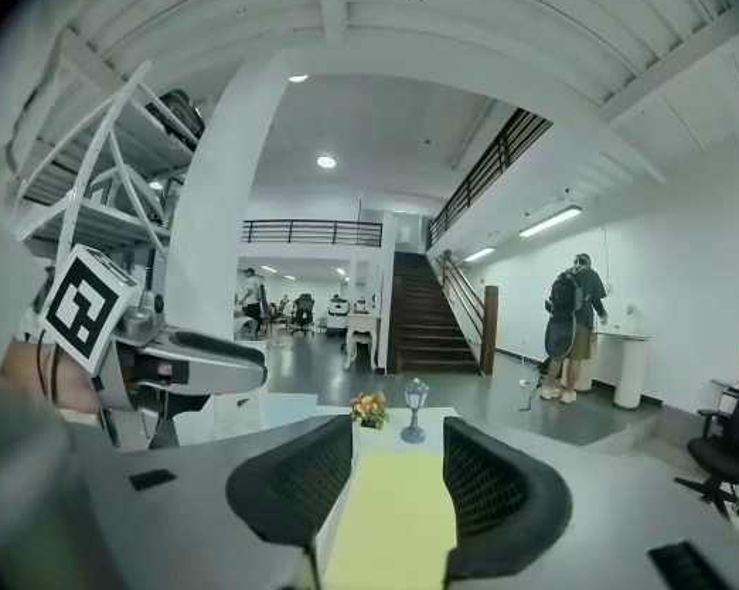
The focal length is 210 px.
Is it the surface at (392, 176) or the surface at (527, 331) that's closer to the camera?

the surface at (527, 331)

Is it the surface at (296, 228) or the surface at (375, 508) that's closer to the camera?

the surface at (375, 508)

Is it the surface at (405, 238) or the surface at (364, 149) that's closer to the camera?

the surface at (364, 149)

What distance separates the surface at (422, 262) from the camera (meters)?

6.17 m

